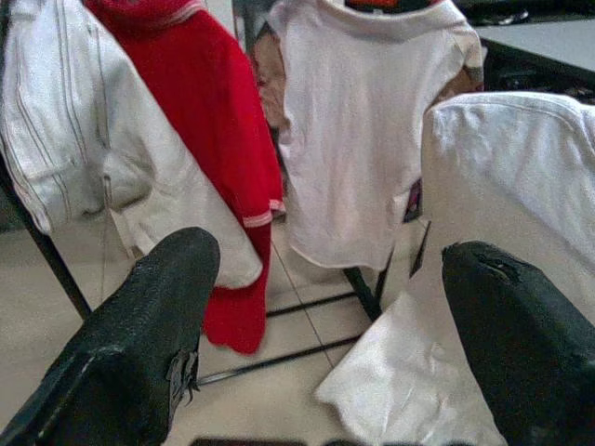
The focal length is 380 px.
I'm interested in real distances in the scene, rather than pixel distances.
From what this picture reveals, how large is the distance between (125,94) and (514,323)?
415 mm

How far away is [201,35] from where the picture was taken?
1.306 ft

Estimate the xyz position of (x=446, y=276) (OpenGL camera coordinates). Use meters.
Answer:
(0.038, -0.013, -0.098)

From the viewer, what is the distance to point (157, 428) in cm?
6.9

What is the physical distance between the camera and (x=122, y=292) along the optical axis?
0.068m

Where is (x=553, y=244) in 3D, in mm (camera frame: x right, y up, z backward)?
(189, -14, -279)

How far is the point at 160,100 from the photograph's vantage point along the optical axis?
0.449m

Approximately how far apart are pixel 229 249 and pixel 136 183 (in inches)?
6.07

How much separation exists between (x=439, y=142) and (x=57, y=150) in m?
0.385

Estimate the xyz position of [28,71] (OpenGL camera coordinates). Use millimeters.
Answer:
(-264, 150, -363)

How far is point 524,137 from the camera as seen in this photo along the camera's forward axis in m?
0.281

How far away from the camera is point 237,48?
15.44 inches

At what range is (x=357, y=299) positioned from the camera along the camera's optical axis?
40.71 inches

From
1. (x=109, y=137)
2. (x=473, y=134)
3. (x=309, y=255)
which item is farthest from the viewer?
(x=309, y=255)

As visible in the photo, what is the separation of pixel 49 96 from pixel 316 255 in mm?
604

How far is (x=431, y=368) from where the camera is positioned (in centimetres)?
55.2

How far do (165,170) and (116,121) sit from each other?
0.071 m

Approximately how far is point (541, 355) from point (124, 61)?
421 mm

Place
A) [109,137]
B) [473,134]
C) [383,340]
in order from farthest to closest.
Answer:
[383,340], [109,137], [473,134]

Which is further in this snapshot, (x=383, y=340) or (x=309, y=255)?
(x=309, y=255)

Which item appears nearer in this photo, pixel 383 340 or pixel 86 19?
pixel 86 19

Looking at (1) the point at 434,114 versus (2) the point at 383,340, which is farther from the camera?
(2) the point at 383,340

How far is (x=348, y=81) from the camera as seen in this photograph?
0.630 meters
